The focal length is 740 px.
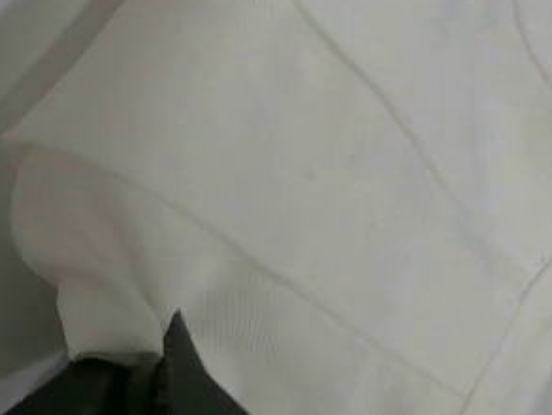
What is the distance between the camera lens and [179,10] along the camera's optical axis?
13.6cm

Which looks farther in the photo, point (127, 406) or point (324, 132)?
point (324, 132)

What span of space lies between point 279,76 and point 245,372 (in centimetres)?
6.9

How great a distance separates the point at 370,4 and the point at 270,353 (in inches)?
3.22

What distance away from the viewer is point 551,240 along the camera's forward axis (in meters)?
0.241

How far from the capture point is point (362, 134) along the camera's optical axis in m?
0.176

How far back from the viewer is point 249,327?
0.557 feet

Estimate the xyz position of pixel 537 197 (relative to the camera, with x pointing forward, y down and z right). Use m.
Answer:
(0.230, -0.003, 0.076)

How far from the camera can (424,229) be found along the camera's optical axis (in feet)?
0.663

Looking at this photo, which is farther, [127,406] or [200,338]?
[200,338]

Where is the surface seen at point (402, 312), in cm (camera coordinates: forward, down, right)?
(20.5, 2.8, 3.3)

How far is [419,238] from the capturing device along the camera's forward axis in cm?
20.2

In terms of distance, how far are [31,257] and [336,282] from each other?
0.080 metres

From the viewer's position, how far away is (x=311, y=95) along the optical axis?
162mm

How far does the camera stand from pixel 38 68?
0.125 m

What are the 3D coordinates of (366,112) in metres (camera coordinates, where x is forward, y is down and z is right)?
(0.174, -0.022, 0.020)

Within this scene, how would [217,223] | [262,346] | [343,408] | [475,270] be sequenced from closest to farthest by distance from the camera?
1. [217,223]
2. [262,346]
3. [343,408]
4. [475,270]

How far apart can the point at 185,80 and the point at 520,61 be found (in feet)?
0.345

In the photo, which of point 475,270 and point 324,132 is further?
point 475,270

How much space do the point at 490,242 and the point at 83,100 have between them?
13.7cm

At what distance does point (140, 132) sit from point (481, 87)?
0.332 feet

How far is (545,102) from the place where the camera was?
0.217 m

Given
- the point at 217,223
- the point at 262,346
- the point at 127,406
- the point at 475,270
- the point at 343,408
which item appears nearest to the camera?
the point at 127,406
